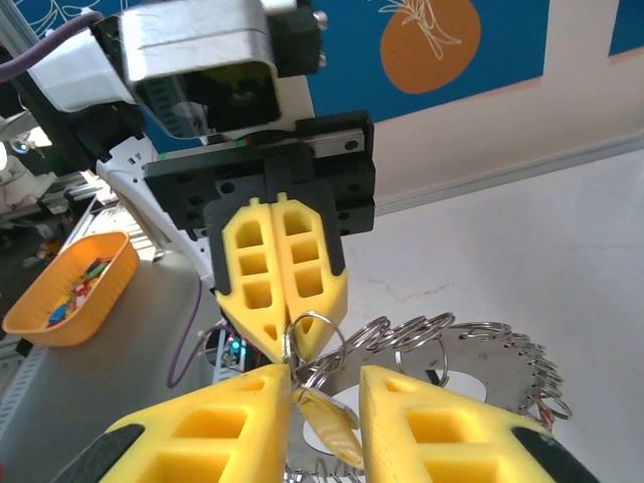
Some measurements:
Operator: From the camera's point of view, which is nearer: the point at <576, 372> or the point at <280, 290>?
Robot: the point at <280, 290>
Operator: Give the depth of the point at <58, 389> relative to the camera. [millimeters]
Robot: 618 millimetres
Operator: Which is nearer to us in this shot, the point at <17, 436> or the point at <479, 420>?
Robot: the point at <479, 420>
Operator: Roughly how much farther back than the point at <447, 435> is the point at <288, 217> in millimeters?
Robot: 86 millimetres
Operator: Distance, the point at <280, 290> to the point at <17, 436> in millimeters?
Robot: 660 millimetres
